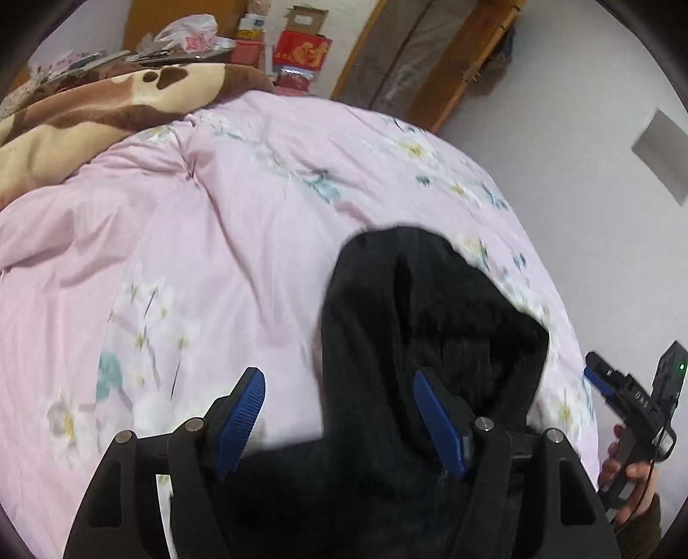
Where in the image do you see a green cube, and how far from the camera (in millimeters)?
I can't see the green cube here.

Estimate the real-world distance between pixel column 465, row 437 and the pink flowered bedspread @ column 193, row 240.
301 mm.

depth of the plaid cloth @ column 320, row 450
I can't tell, because I don't see any plaid cloth.

